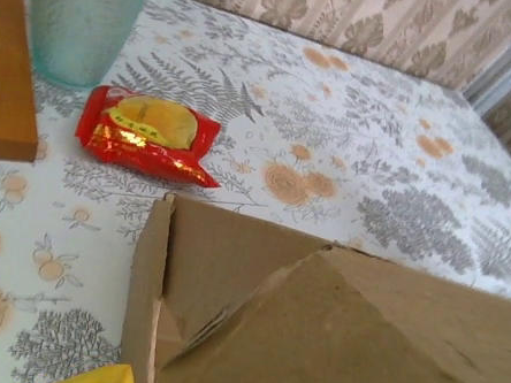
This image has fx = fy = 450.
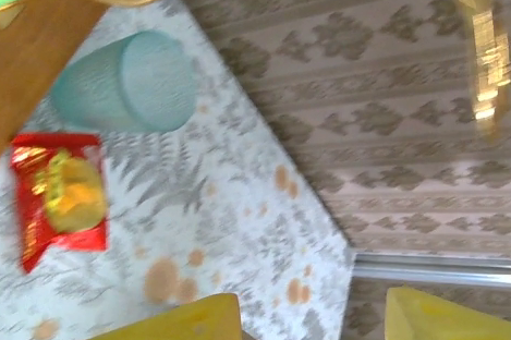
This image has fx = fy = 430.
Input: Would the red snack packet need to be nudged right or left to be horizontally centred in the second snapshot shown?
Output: right
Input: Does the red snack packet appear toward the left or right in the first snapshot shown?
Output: left
